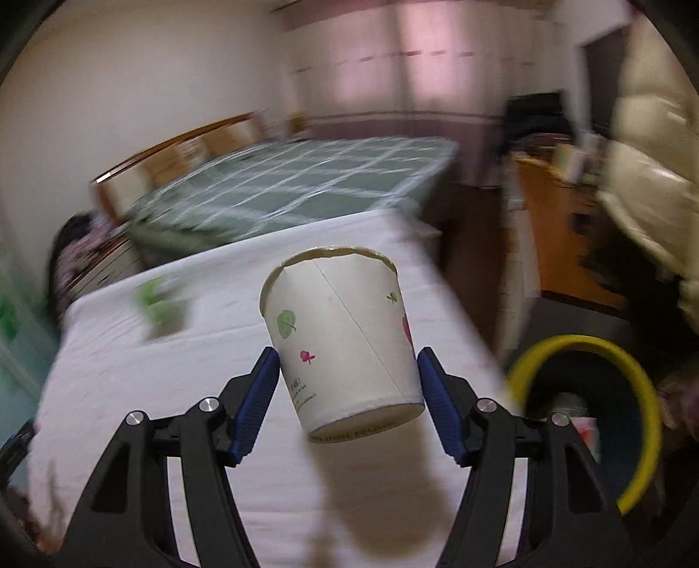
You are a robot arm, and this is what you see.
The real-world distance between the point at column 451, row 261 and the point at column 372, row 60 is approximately 231 centimetres.
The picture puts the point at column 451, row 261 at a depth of 164 centimetres.
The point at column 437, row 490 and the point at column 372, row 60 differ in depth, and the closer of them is the point at column 437, row 490.
